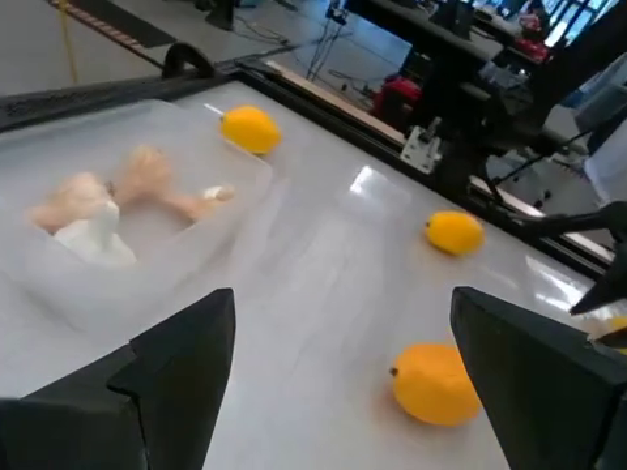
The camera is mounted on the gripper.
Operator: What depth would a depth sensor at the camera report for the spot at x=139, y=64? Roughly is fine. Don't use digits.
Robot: one hundred three inches
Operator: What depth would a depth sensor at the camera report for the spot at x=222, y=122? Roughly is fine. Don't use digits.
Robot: nineteen inches
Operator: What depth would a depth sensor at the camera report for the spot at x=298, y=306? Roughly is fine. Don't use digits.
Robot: fourteen inches
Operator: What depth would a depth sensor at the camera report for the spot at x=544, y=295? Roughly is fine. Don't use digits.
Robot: twenty-one inches
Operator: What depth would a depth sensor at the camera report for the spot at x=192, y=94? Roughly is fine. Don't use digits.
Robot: twenty-two inches
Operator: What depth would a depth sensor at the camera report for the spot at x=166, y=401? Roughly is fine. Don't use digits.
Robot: three inches
